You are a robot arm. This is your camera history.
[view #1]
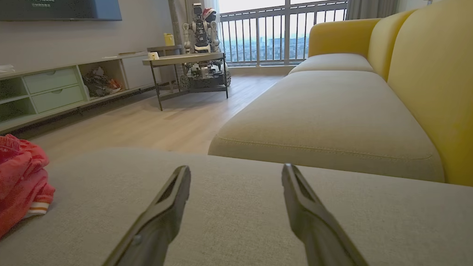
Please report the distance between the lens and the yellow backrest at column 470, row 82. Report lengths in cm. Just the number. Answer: 46.8
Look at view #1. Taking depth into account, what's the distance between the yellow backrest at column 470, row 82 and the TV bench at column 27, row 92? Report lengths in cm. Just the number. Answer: 241.4
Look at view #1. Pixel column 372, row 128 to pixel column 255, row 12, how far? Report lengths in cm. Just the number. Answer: 379.5
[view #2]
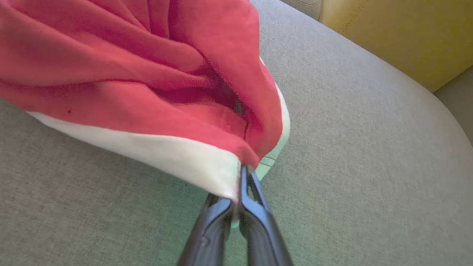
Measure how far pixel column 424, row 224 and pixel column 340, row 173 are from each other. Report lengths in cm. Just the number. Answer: 11.0
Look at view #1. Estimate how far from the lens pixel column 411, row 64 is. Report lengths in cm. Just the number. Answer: 89.8
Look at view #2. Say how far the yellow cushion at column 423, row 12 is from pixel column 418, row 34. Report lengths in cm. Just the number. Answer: 4.2
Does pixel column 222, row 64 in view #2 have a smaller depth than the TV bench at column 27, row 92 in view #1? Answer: Yes.
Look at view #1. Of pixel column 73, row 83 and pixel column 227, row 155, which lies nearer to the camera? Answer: pixel column 227, row 155
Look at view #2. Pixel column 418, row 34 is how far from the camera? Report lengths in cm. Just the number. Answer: 46.7
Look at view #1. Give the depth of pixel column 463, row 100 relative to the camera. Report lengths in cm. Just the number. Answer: 47.9
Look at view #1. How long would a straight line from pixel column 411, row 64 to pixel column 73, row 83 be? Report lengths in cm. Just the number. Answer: 239.5
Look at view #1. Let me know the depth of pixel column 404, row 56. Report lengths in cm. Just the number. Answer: 103.7
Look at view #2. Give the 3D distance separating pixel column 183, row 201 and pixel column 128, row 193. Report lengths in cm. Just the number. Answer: 3.4
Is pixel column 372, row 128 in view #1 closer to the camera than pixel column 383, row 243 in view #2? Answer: No.
